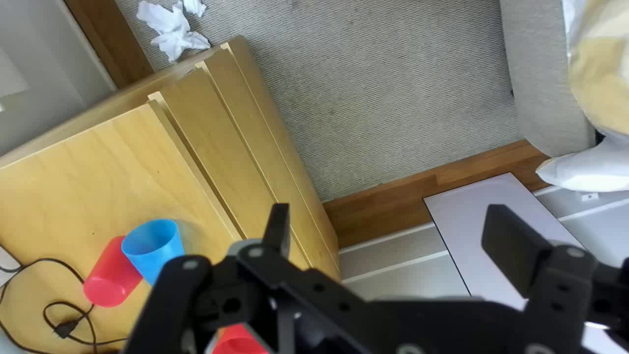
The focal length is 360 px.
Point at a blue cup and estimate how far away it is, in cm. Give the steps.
Position in the image: (145, 252)
Edges: (134, 265), (176, 224)
Apparent size = √((176 − 134)² + (265 − 224)²) = 59 px
Physical size ≈ 7.6 cm
Depth = focal length × physical size / apparent size = 360 × 7.6 / 59 = 46.4 cm
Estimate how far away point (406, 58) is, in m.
1.164
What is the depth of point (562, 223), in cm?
115.4
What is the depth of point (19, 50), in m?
0.906
